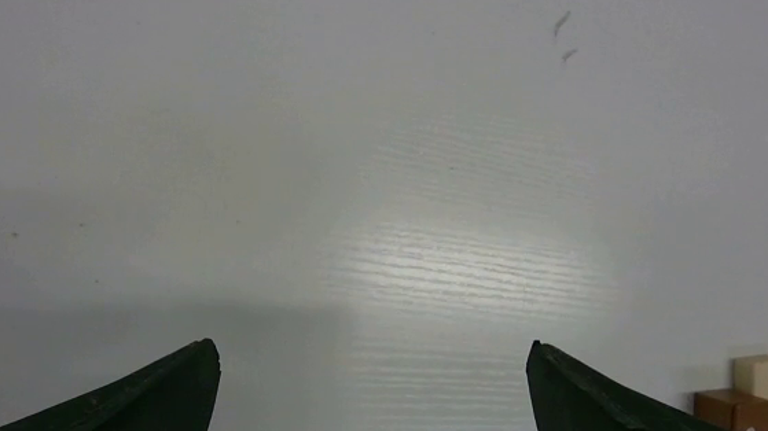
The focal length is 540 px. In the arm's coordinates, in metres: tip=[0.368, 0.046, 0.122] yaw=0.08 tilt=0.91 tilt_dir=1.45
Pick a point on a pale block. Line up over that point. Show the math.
Pale block: at (761, 376)
Going straight down, the gripper lands at: (321, 331)
Gap right in the picture ≈ 0.260 m
Gap up in the picture ≈ -0.034 m
Picture right, in the arm's axes = (cos(yaw), sin(yaw)) = (cos(0.08), sin(0.08)) = (0.997, 0.080)
Picture up, in the arm's axes = (-sin(yaw), cos(yaw)) = (-0.080, 0.997)
Move = gap right * picture right + gap up * picture up = 0.260 * (0.997, 0.080) + (-0.034) * (-0.080, 0.997) = (0.262, -0.013) m
Target = tip + move = (0.368, 0.046) + (0.262, -0.013) = (0.630, 0.033) m
Length of the move = sqrt(0.262^2 + (-0.013)^2) = 0.262 m
Already lined up (within 0.02 m)? 0.262 >= 0.02, so no
